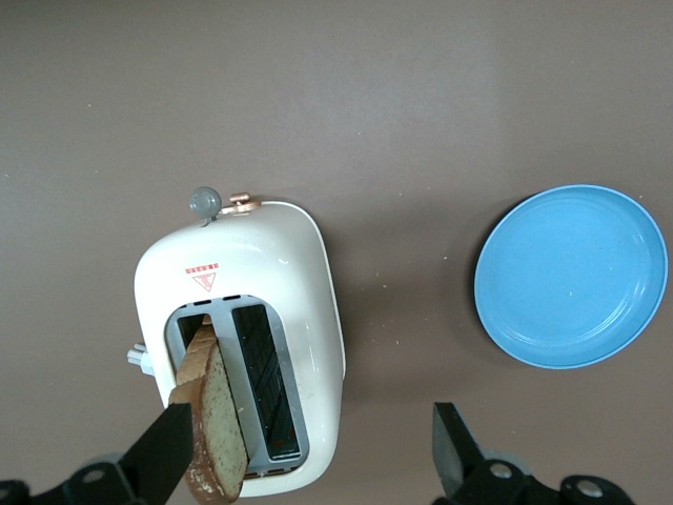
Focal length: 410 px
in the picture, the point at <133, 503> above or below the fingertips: below
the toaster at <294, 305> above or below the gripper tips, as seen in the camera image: above
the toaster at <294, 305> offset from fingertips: left by 2.2 centimeters, up by 1.6 centimeters, forward by 12.8 centimeters
